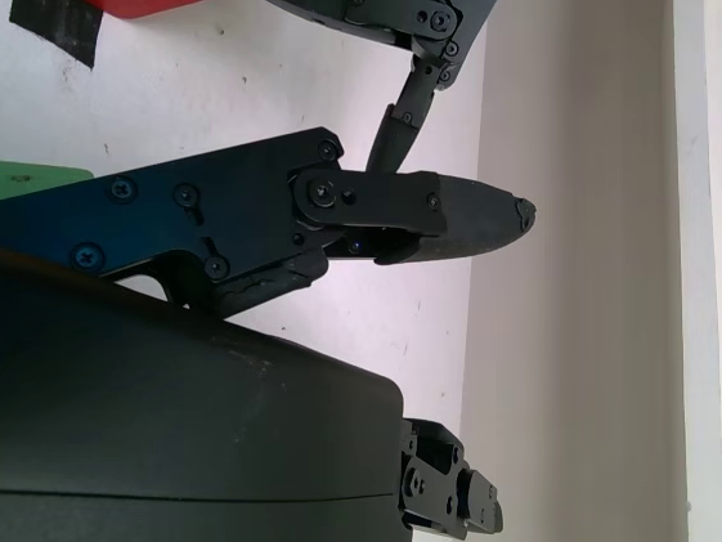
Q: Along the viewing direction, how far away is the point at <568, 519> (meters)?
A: 0.751
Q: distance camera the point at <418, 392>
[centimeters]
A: 50.0
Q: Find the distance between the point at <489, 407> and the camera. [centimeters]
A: 80.3
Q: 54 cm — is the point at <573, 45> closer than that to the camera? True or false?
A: false
